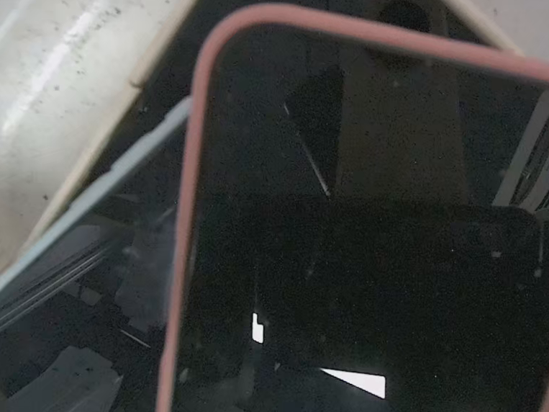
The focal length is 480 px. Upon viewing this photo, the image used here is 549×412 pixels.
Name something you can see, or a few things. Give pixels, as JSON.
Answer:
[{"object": "pink-cased phone", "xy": [391, 286]}, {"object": "grey-blue phone", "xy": [31, 322]}]

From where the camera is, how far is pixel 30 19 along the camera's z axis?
16.4cm

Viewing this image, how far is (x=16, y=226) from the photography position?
19.1 cm

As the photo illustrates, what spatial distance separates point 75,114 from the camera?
0.563 feet

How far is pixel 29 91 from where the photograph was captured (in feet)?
0.56

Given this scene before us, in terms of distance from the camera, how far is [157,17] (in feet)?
0.51

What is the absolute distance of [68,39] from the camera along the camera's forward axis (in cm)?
16.3

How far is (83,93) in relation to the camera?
16.8 centimetres
